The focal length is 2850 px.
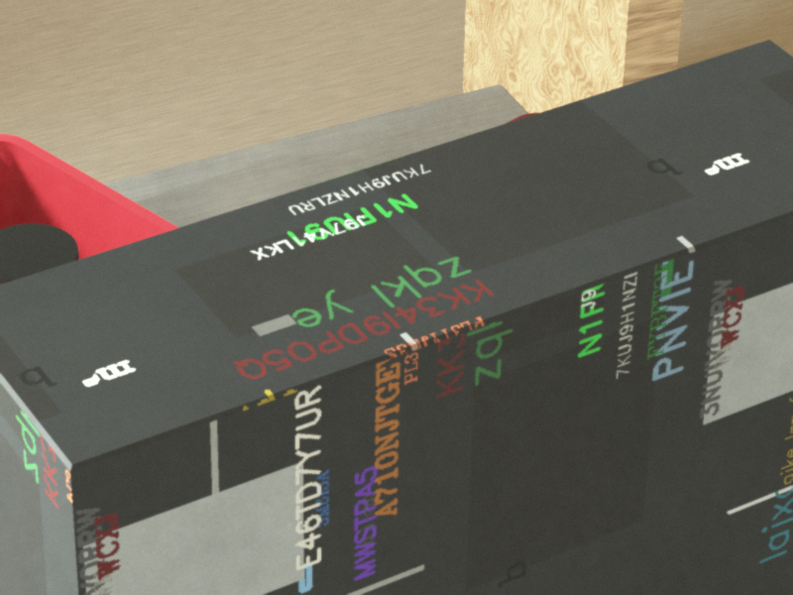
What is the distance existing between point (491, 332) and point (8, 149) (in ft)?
1.753

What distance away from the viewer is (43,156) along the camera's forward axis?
1044 mm

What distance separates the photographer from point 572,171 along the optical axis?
0.588m

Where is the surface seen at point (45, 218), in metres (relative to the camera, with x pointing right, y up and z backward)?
(-0.131, 0.029, -1.059)

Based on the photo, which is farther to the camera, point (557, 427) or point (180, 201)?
point (180, 201)

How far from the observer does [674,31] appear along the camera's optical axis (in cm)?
237.2

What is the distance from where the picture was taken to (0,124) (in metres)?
2.738

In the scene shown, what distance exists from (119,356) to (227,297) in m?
0.027

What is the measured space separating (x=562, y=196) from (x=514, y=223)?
0.014 m

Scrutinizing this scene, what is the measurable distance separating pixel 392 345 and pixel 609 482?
0.245 ft

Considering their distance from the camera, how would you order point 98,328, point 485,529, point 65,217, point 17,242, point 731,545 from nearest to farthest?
point 98,328 < point 485,529 < point 731,545 < point 17,242 < point 65,217

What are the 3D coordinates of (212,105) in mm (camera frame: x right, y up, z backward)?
(-179, 187, -2771)

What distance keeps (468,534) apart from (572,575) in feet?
0.117

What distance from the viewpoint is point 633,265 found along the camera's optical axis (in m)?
0.562

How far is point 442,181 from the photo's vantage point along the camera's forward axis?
0.584 meters

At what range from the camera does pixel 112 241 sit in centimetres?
103.4

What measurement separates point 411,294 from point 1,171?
1.743 feet

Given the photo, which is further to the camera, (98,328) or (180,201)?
(180,201)

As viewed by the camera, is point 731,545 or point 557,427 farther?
point 731,545

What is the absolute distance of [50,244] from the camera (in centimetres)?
86.2

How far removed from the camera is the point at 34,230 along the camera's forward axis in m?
0.868

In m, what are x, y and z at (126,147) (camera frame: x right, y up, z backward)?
(-0.257, 0.143, -2.709)

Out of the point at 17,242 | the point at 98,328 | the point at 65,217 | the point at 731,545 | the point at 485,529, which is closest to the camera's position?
the point at 98,328
